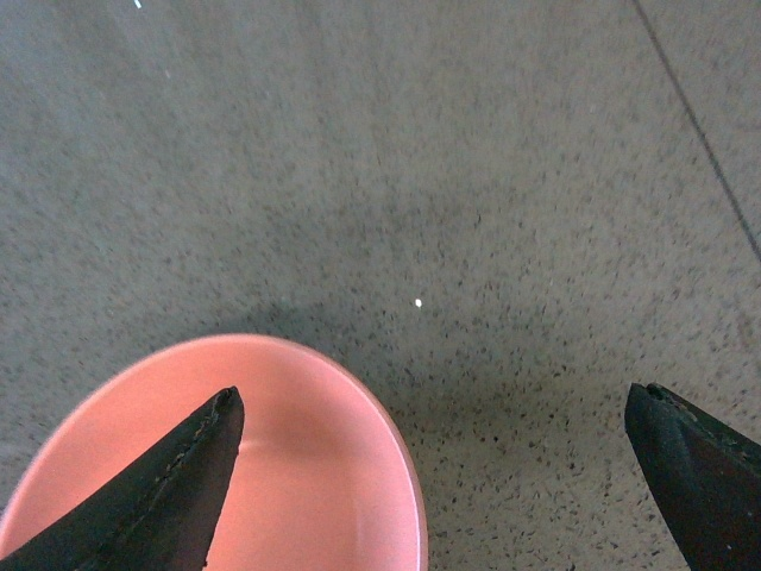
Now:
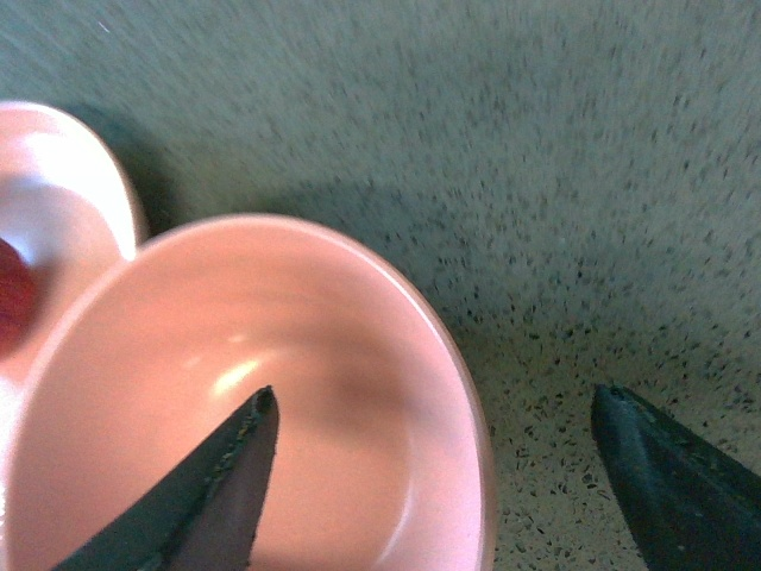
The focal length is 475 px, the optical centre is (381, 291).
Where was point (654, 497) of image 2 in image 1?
on the gripper
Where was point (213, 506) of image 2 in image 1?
on the gripper
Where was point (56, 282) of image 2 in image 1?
out of view
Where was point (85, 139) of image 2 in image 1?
out of view
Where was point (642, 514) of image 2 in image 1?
on the gripper
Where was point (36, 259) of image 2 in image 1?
out of view
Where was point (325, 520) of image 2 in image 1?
out of view
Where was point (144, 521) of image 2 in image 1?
on the gripper
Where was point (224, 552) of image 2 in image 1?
on the gripper
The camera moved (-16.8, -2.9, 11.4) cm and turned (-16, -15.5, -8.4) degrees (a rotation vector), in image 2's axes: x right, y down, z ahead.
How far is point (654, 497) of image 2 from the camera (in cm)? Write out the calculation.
Same point in image 1: it moves with the camera, so can't triangulate
Estimated depth ≈ 8.1 cm
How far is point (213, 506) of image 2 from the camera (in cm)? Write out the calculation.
Same point in image 1: it moves with the camera, so can't triangulate
Estimated depth ≈ 7.1 cm
